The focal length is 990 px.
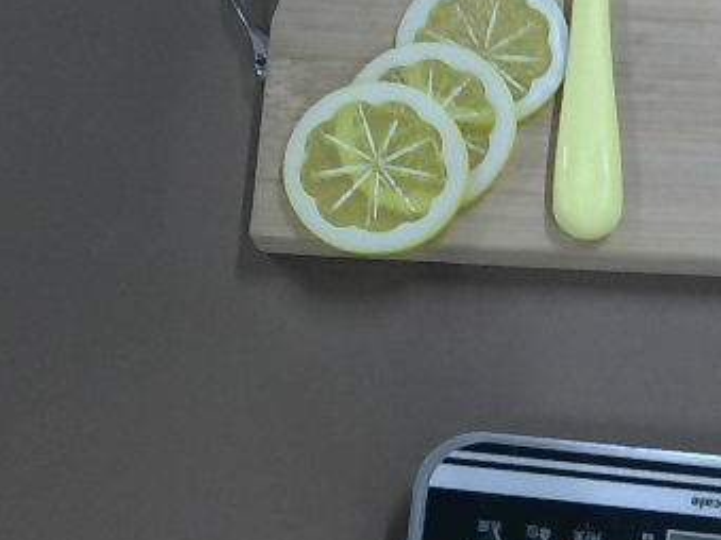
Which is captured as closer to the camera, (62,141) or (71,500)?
(71,500)

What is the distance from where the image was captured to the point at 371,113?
322 millimetres

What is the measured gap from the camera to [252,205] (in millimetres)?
343

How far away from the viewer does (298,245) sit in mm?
325

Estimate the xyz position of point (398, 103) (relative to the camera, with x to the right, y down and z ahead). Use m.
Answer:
(0.013, -0.053, 0.321)

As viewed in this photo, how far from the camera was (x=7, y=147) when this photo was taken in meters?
0.36

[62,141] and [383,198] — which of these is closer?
[383,198]

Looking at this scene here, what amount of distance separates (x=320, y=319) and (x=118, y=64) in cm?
11.8

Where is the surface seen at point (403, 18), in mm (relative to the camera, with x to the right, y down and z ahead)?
(15, -84, 337)

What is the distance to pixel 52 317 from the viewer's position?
33.7 centimetres

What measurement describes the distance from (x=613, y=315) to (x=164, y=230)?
153 mm

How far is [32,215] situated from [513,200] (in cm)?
16.2

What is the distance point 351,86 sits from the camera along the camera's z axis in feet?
1.06

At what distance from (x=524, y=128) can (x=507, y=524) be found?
129 millimetres

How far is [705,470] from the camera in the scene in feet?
0.93

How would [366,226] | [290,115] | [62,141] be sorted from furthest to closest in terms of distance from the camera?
[62,141], [290,115], [366,226]

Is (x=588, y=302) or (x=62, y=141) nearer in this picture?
(x=588, y=302)

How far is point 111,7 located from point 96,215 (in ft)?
0.26

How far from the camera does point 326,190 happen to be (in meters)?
0.32

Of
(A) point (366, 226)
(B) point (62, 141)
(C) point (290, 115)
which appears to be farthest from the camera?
(B) point (62, 141)

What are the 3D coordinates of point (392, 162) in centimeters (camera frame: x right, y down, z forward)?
(1.0, -3.4, 31.7)

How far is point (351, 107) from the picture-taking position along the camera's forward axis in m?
0.32

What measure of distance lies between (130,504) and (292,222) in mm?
103
